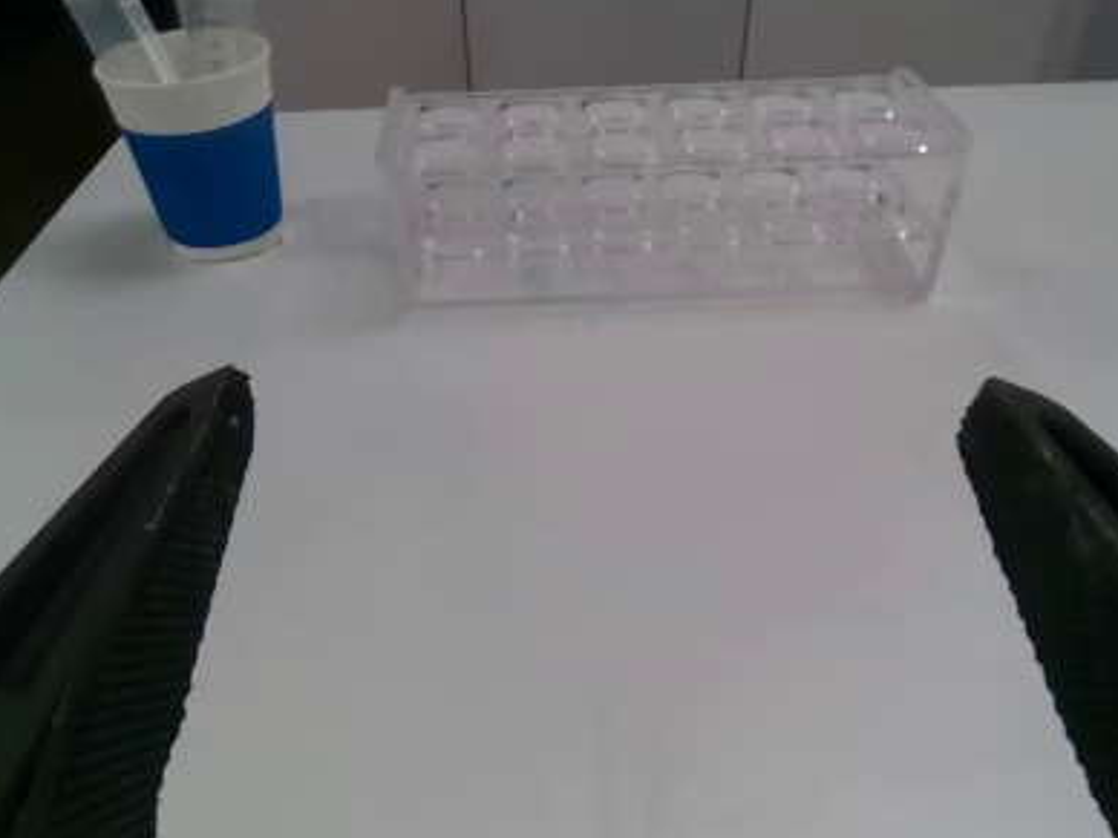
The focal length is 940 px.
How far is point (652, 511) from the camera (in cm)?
31.8
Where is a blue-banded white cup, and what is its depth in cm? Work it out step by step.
Position in the image: (194, 122)
Endpoints: (134, 152), (274, 141)
Size in the image = √((274 - 134)² + (152 - 141)²) = 140 px
Actual size ≈ 6.3 cm
Distance from the camera = focal length × actual size / size in the image = 940 × 6.3 / 140 = 42.3 cm
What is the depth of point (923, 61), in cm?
116.9
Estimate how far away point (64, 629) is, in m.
0.08
